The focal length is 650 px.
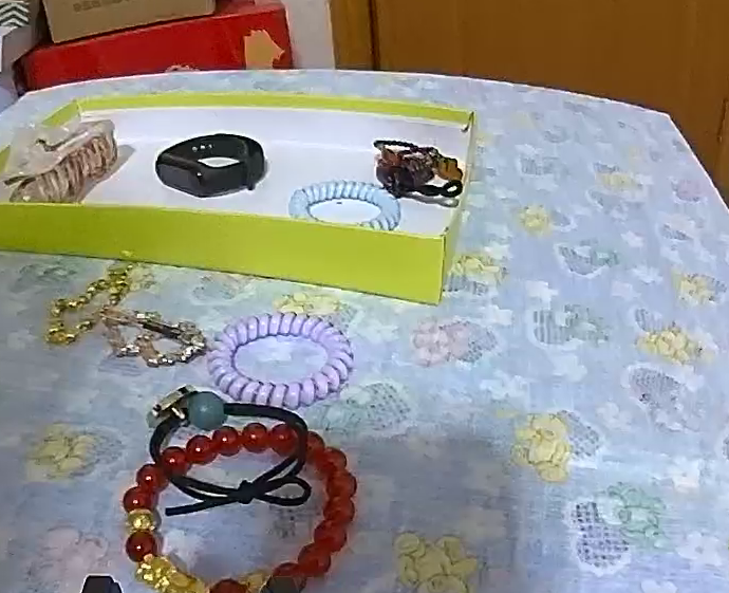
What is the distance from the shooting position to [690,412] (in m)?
0.23

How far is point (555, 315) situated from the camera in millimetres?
276

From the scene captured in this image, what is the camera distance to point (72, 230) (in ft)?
0.98

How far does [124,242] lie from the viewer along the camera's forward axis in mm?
297

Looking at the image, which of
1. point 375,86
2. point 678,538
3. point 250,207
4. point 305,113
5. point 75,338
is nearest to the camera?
point 678,538

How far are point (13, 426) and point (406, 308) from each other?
0.17 meters

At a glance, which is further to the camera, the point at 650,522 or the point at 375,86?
the point at 375,86

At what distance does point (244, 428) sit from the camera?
212 millimetres

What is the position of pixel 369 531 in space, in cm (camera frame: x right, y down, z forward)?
(0.3, 7.0, 18.8)

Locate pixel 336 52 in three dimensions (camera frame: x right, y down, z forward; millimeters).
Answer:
(-27, -432, 1099)

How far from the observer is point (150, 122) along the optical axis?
0.42 meters

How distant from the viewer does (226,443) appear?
0.21 meters

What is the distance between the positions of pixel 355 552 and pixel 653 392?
139 mm

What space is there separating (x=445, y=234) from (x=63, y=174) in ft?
0.71

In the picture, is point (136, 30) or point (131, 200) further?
point (136, 30)

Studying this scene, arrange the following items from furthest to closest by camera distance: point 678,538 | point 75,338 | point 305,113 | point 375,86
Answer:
point 375,86
point 305,113
point 75,338
point 678,538

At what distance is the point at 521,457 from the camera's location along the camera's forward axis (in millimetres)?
213

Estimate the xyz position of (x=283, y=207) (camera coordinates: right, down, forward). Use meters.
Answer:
(-0.041, -0.047, 0.341)

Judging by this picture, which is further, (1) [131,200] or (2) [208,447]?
(1) [131,200]

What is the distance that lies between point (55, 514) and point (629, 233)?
1.010 ft

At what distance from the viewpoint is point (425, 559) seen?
18.0cm

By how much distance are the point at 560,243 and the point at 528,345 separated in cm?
8.5

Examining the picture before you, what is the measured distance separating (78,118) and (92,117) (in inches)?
0.41
